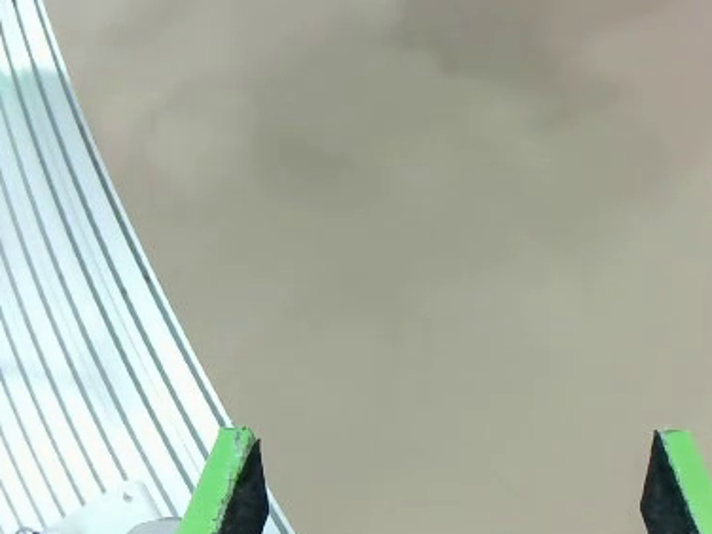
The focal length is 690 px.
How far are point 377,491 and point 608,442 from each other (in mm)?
174

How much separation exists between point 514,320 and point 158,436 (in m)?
0.378

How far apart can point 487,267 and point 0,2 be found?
0.760m

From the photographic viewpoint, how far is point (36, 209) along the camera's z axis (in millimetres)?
731

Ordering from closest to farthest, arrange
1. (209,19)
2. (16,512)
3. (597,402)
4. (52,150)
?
(597,402)
(209,19)
(16,512)
(52,150)

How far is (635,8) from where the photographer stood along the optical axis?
0.543 meters

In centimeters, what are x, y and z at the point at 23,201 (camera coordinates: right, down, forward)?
(-38.9, -7.5, 73.7)

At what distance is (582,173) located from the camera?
51.6 centimetres

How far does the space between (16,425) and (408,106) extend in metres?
0.533

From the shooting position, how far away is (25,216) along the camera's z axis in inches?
28.82

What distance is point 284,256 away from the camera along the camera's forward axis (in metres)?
0.530

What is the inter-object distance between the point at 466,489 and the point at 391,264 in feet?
0.582

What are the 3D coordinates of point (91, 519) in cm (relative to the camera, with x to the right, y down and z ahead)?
(-27.5, 25.5, 63.7)

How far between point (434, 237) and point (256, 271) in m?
0.140

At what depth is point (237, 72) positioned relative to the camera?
1.873 feet

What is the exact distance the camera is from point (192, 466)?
646 millimetres

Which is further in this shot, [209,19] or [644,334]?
[209,19]

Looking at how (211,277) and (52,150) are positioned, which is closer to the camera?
(211,277)

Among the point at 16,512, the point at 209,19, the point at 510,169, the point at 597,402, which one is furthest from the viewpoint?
the point at 16,512

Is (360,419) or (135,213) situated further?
(135,213)

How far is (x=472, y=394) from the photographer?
49.1cm

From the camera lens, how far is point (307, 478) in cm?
49.2

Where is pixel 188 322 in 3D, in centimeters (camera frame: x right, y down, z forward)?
(-13.2, 4.3, 52.8)
